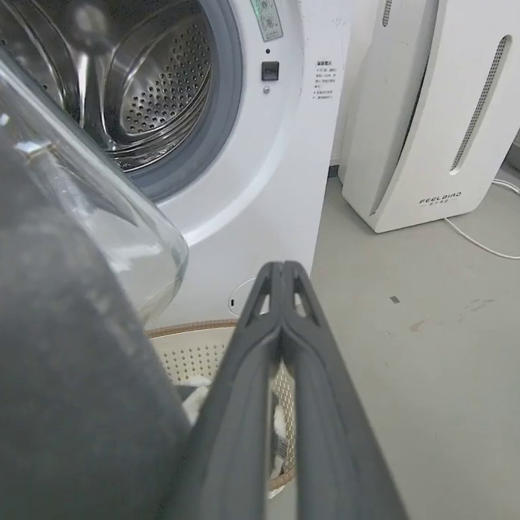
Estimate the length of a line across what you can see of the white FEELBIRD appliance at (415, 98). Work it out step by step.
Physical span: about 42.3 cm
Opposite edges: (357, 81), (517, 128)
Span in pixels = sqrt((517 - 357)^2 + (128 - 81)^2) = 167 px
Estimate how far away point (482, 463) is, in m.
0.552
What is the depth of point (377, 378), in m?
0.662
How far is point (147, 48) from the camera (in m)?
0.673
